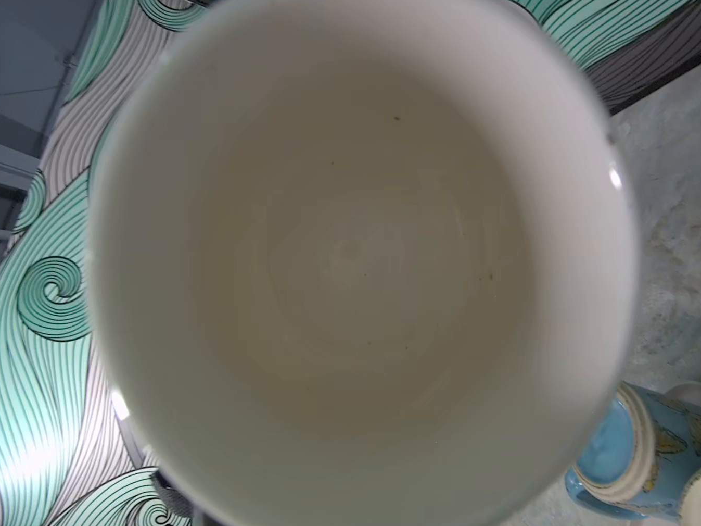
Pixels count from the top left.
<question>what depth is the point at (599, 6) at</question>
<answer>Approximately 430 millimeters</answer>
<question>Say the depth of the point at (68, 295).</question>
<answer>Approximately 743 millimeters</answer>
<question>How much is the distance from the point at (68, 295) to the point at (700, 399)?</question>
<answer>Approximately 960 millimeters</answer>
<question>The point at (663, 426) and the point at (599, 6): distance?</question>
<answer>Approximately 494 millimeters</answer>
